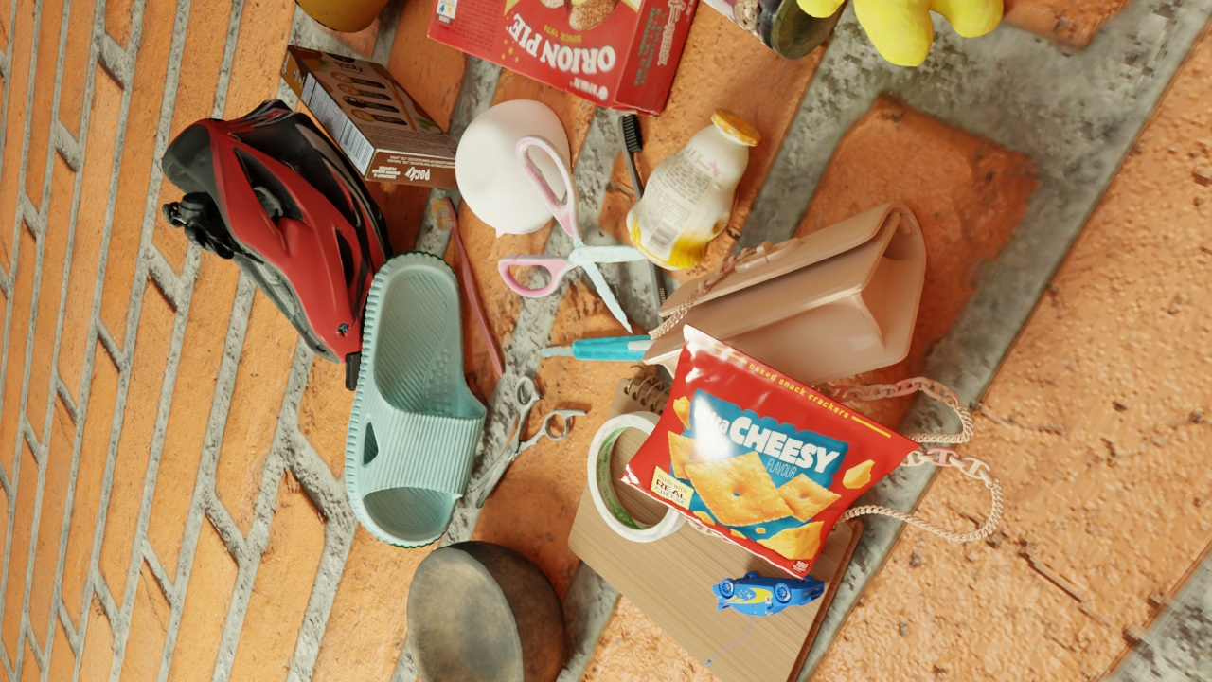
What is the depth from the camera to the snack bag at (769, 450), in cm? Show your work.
Edges: (683, 328), (915, 451)
Physical size parallel to the image plane ≈ 14.9 cm
Apparent size = √((915 - 683)² + (451 - 328)²) = 263 px
Focal length ≈ 870 px
Depth = focal length · physical size / apparent size = 870 · 14.9 / 263 = 49.3 cm
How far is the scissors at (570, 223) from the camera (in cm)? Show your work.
Edges: (523, 137), (631, 332)
Physical size parallel to the image plane ≈ 17.4 cm
Apparent size = √((631 - 523)² + (332 - 137)²) = 223 px
Depth = focal length · physical size / apparent size = 870 · 17.4 / 223 = 67.9 cm
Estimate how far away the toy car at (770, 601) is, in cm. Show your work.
Edges: (705, 662), (825, 588)
Physical size parallel to the image plane ≈ 9.1 cm
Apparent size = √((825 - 705)² + (662 - 588)²) = 141 px
Depth = focal length · physical size / apparent size = 870 · 9.1 / 141 = 56.1 cm
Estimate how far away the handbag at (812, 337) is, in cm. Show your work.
Edges: (870, 209), (970, 541)
Physical size parallel to the image plane ≈ 21.8 cm
Apparent size = √((970 - 870)² + (541 - 209)²) = 347 px
Depth = focal length · physical size / apparent size = 870 · 21.8 / 347 = 54.7 cm
